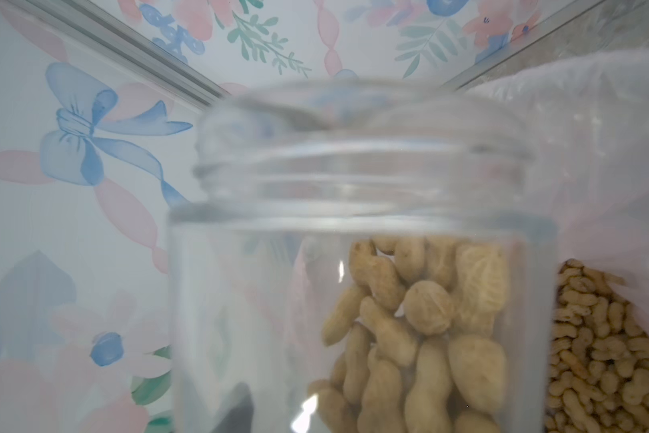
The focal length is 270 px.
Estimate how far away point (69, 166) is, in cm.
29.9
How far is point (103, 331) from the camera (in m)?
0.285
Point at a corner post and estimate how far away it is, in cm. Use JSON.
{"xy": [162, 61], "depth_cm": 39.0}
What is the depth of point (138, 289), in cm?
31.8
